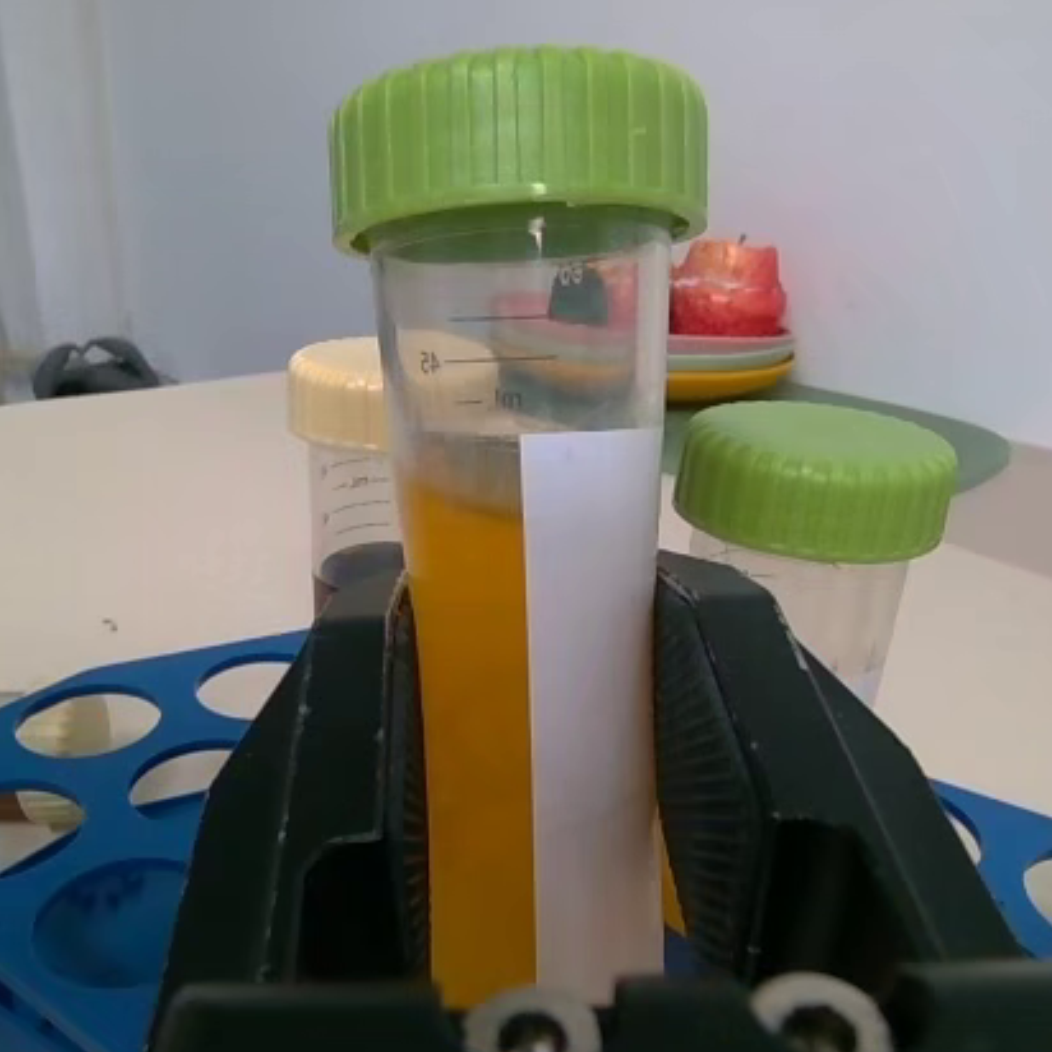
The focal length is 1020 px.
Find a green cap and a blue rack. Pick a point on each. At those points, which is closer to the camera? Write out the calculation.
Green cap: pixel (527, 123), depth ~ 7.3 cm
Blue rack: pixel (16, 997), depth ~ 13.2 cm
Depths: 7.3 < 13.2
Closer: green cap
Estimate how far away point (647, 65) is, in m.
0.07
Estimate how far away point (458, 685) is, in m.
0.09
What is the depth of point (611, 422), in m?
0.08
